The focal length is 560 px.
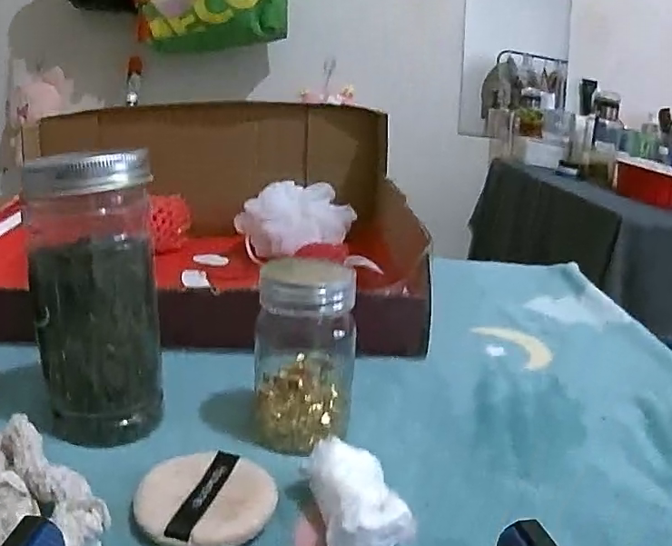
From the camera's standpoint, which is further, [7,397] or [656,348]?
[656,348]

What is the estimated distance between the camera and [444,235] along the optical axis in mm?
1463

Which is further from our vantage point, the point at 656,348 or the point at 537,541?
the point at 656,348

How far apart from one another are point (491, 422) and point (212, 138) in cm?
38.8

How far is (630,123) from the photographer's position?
1372 millimetres

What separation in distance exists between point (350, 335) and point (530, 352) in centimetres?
17.4

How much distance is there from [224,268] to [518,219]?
87.6cm

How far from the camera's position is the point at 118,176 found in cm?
20.1

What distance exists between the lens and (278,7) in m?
1.14

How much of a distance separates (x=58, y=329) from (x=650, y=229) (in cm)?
81.8

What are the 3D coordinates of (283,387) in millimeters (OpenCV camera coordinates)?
(-21, 47, 226)

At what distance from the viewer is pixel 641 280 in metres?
0.78

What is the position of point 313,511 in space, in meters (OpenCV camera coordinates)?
(-0.007, 0.089, 0.197)

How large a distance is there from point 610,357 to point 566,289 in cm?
14.7

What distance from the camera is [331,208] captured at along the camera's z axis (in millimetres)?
493

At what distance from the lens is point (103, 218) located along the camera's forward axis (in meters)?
0.20

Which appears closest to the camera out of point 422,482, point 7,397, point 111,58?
point 422,482

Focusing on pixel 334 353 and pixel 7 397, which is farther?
pixel 7 397

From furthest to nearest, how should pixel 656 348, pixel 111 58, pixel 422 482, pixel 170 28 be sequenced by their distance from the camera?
pixel 111 58
pixel 170 28
pixel 656 348
pixel 422 482

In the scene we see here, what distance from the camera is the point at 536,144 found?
51.41 inches

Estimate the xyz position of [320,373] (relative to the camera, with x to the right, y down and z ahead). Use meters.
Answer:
(-0.006, 0.041, 0.226)

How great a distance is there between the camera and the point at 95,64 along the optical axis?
4.217 feet

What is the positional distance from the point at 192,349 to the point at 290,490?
0.14 m
